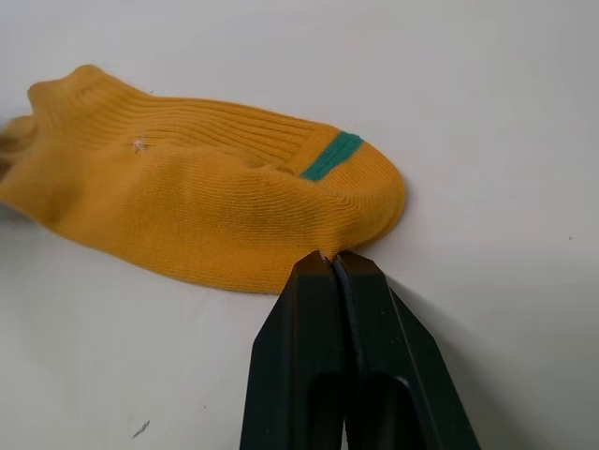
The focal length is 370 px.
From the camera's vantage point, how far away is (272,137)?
13.0cm

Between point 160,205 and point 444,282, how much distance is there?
0.294 feet

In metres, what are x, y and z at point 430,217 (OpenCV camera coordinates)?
(0.036, -0.002, 0.100)

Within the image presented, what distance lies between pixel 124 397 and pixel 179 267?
0.039m

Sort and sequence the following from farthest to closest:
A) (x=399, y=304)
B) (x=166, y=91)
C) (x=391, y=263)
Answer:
(x=166, y=91) > (x=391, y=263) > (x=399, y=304)

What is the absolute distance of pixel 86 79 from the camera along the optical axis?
186mm

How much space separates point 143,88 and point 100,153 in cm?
4.6

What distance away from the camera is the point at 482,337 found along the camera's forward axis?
0.084 metres

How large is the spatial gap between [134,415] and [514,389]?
0.314 feet

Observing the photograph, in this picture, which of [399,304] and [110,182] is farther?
[110,182]

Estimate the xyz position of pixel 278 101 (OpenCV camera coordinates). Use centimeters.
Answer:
(-0.8, -4.8, 14.5)

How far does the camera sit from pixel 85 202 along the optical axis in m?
0.141

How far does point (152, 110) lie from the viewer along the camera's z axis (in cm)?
16.5

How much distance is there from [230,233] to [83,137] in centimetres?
10.5

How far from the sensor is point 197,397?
0.318 ft

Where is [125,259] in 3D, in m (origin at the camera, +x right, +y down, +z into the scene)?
(-0.059, 0.012, 0.124)

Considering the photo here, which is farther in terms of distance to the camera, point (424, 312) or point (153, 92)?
point (153, 92)

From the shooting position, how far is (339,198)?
9.7 centimetres

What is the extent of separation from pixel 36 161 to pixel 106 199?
4.8 cm

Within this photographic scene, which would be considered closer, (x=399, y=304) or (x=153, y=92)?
(x=399, y=304)

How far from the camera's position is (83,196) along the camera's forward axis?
144 millimetres

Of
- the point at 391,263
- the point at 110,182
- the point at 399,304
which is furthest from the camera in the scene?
the point at 110,182

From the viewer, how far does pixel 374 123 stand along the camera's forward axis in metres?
0.124
